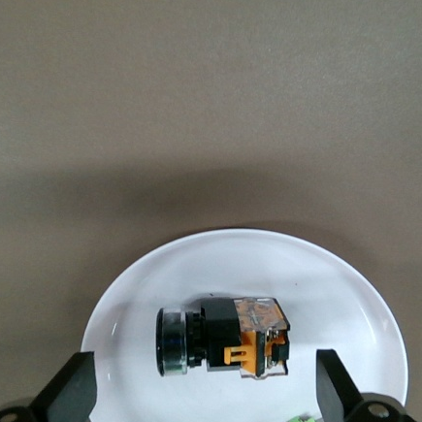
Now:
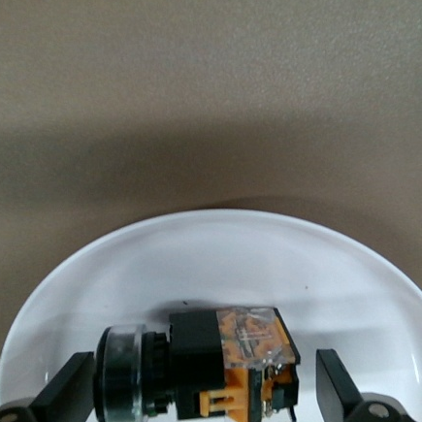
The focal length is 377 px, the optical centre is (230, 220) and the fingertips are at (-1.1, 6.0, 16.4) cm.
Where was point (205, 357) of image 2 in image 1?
[228, 324]
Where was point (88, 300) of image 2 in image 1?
[144, 293]
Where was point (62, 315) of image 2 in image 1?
[126, 303]
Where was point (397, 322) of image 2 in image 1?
[359, 310]
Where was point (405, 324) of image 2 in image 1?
[365, 310]
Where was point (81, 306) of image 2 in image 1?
[138, 297]
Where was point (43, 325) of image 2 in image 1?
[113, 309]
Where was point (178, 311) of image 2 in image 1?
[207, 300]
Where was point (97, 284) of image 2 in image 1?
[150, 282]
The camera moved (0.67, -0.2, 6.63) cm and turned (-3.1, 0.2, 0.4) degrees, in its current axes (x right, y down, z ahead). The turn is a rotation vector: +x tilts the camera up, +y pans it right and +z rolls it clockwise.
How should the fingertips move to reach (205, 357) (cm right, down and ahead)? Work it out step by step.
In image 1: (228, 324)
Lens distortion: small
With the camera's turn undone = (228, 324) rotated by (3.1, -0.2, -0.4) degrees = (227, 302)
Disparity in y = 302 - 357 = -55 px
Pixels from centre = 302 - 220 = 82 px
Depth = (focal length * move down - pixels from centre * move ahead) / disparity = (377 * (-0.2) - 82 * 6.63) / (-55) = (-75.4 - 543.66) / (-55) = -619.06 / (-55) = 11.3 cm
Right of the camera = (x - centre x) * depth / focal length = (205 - 230) * 11.3 / 377 = -0.7 cm
Down from the camera = (y - centre y) * depth / focal length = (357 - 220) * 11.3 / 377 = 4.1 cm
From the fingertips = (right, down, depth) - fingertips = (-0.7, 4.1, 11.3) - (-1.1, 6.0, 16.4) = (0.4, -1.9, -5.1) cm
Between the fingers? no
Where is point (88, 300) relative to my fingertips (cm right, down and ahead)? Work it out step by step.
In image 1: (144, 293)
Lens distortion: small
With the camera's turn undone = (144, 293) rotated by (3.1, -0.2, -0.4) degrees = (144, 273)
Disparity in x = 144 - 88 = 56 px
Pixels from centre = 144 - 230 = -86 px
Depth = (focal length * move right - pixels from centre * move ahead) / disparity = (377 * 0.67 - (-86) * 6.63) / 56 = (252.59 - (-570.18)) / 56 = 822.77 / 56 = 14.7 cm
Right of the camera = (x - centre x) * depth / focal length = (88 - 230) * 14.7 / 377 = -5.5 cm
Down from the camera = (y - centre y) * depth / focal length = (300 - 220) * 14.7 / 377 = 3.1 cm
From the fingertips = (right, down, depth) - fingertips = (-5.5, 3.1, 14.7) - (-1.1, 6.0, 16.4) = (-4.4, -2.9, -1.7) cm
Between the fingers? no
